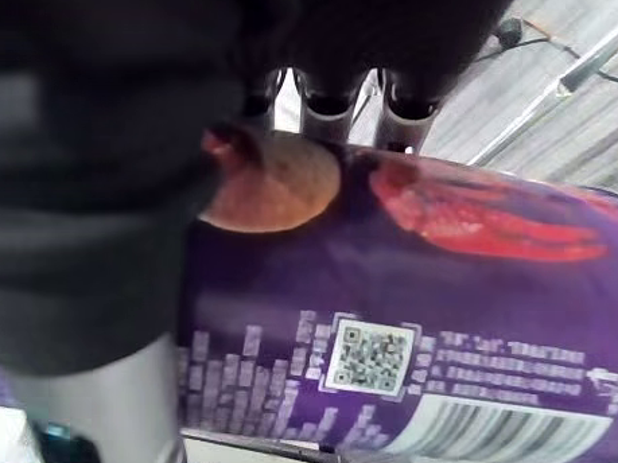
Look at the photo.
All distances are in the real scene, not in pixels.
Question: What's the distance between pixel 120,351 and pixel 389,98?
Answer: 89 millimetres.

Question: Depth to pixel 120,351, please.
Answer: 59 millimetres.

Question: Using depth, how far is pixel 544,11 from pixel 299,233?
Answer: 1269 millimetres.

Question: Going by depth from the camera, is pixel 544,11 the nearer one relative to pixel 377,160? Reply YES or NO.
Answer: NO.

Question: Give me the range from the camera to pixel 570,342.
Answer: 94 millimetres.

